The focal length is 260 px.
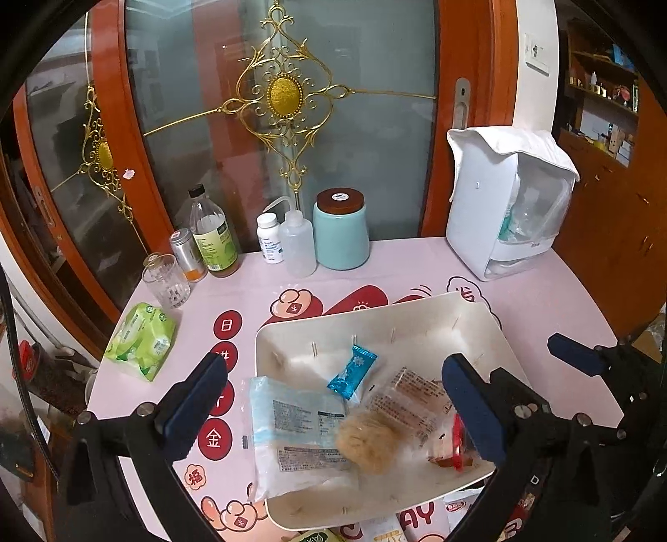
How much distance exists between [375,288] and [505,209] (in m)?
0.274

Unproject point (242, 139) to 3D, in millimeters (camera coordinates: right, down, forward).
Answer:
(-169, -274, 415)

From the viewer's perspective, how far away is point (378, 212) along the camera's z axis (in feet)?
1.872

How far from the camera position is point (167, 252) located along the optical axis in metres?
0.533

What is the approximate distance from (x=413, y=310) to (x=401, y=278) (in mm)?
150

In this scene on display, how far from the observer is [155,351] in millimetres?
357

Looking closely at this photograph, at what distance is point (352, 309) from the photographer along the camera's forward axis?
437mm

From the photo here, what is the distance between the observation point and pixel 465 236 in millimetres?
455

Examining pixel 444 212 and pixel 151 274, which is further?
pixel 444 212

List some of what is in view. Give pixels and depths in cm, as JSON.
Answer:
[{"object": "green tissue pack", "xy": [142, 340], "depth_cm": 35.0}, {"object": "pale blue packet", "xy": [292, 421], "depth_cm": 22.6}, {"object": "small blue wrapper", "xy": [352, 369], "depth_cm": 33.6}, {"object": "white tray", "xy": [417, 317], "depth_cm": 35.2}, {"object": "teal jar", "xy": [341, 229], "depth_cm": 44.1}]

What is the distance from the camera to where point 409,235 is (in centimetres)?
62.4

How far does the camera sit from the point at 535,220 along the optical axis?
37.3cm

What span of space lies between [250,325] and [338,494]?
301 mm

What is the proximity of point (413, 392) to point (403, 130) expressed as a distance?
466 millimetres

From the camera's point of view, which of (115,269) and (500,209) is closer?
(500,209)

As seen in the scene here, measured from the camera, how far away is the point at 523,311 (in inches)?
15.81

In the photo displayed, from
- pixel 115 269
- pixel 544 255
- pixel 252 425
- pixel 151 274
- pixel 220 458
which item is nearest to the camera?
pixel 252 425

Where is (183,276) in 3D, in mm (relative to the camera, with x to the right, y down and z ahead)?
(-313, -14, 481)
